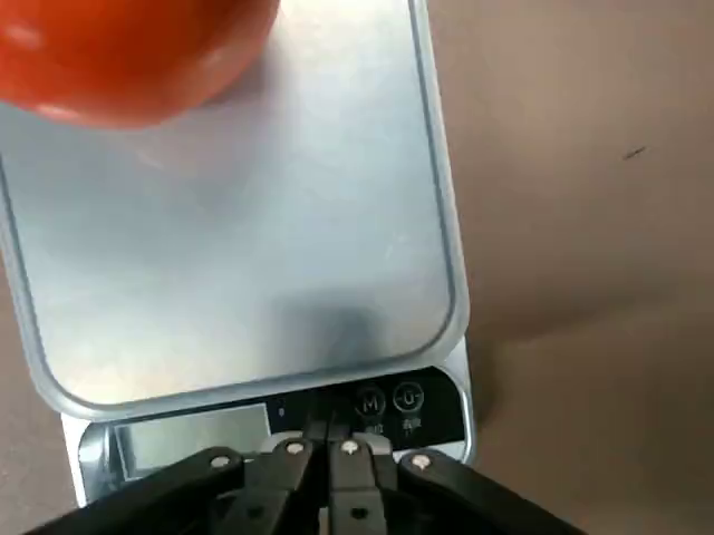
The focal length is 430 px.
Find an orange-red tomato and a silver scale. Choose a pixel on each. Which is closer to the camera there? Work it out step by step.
Orange-red tomato: pixel (83, 61), depth ~ 8.5 cm
Silver scale: pixel (239, 259), depth ~ 14.1 cm
Depths: 8.5 < 14.1
Closer: orange-red tomato
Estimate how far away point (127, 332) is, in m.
0.139
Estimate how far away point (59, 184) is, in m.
0.135
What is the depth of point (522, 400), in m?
0.188
